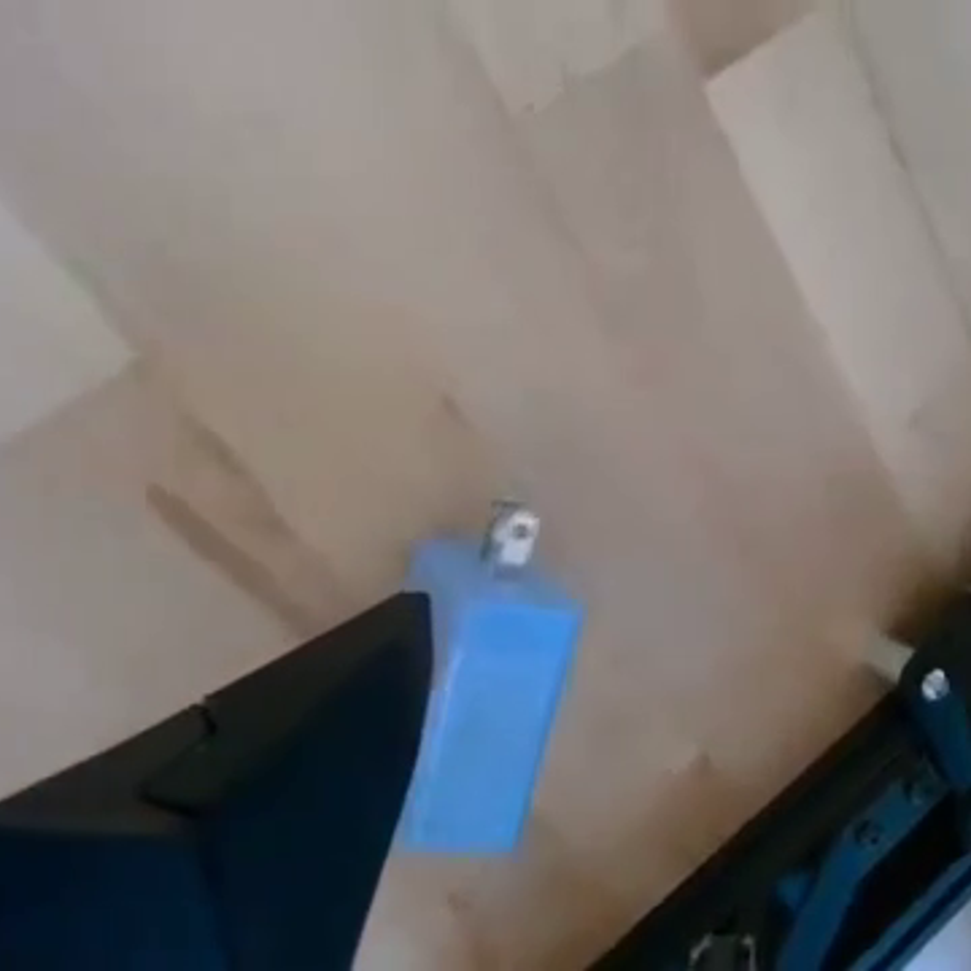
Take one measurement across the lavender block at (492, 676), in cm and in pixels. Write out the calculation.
Real size ~ 8.0 cm
Opposite edges: (482, 853), (503, 502)
Size in pixels = sqrt((503 - 482)**2 + (853 - 502)**2) = 352 px
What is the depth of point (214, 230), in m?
0.179
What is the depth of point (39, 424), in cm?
17.4
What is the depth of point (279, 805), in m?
0.069
